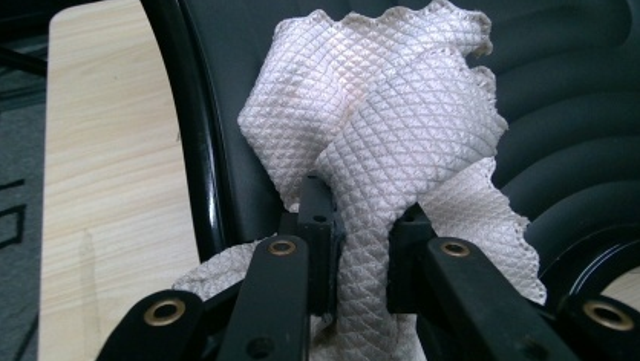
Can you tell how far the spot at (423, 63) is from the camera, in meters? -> Roughly 0.089 m.
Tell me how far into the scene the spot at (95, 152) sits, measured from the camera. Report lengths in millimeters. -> The depth is 278 mm.
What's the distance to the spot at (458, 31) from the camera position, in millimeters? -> The depth is 106 mm.
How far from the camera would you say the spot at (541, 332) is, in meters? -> 0.051 m, roughly.
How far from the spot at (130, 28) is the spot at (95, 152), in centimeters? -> About 15.9 cm apart.
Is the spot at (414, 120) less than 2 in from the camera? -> No.
